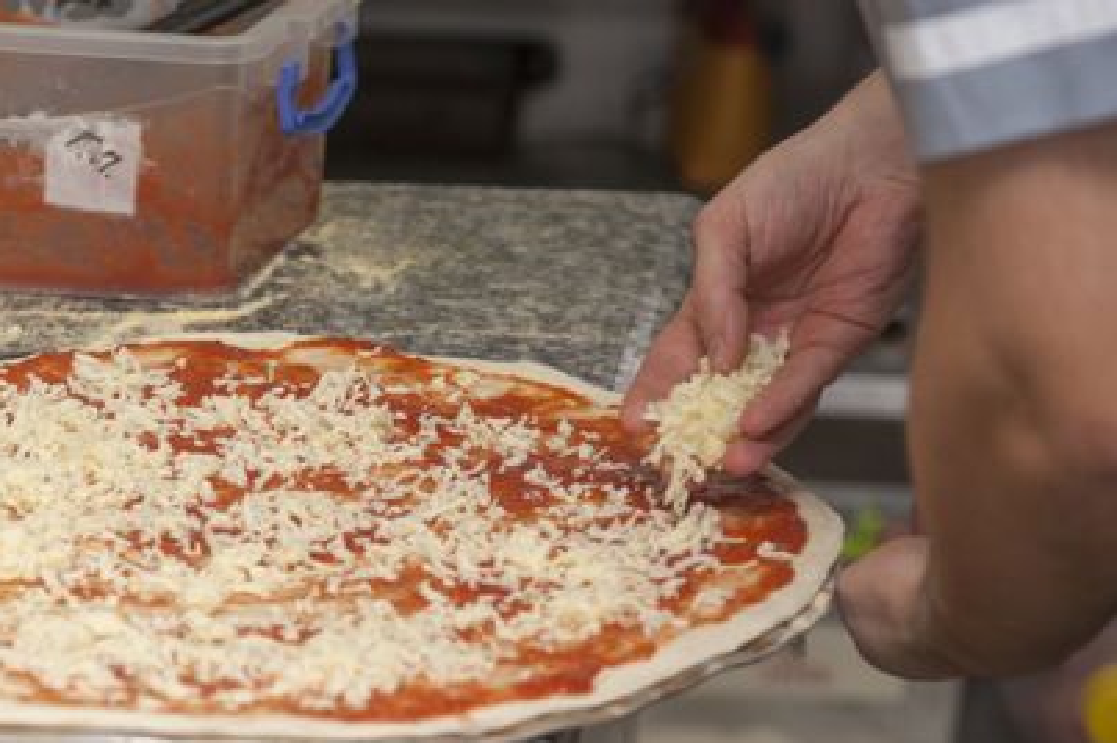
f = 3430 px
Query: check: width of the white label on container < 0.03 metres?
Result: no
